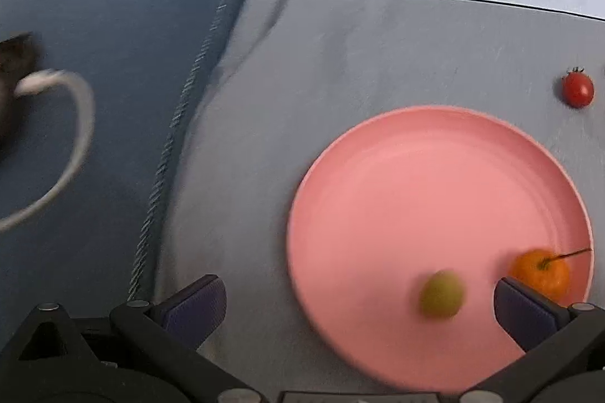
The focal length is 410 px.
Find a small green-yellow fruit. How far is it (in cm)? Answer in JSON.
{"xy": [443, 293], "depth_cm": 23.1}
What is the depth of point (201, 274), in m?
0.245
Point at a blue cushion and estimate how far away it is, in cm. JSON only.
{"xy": [135, 0], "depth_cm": 24.2}
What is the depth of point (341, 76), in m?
0.352
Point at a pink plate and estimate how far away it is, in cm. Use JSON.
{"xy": [421, 190], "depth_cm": 28.6}
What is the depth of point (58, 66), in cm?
18.0
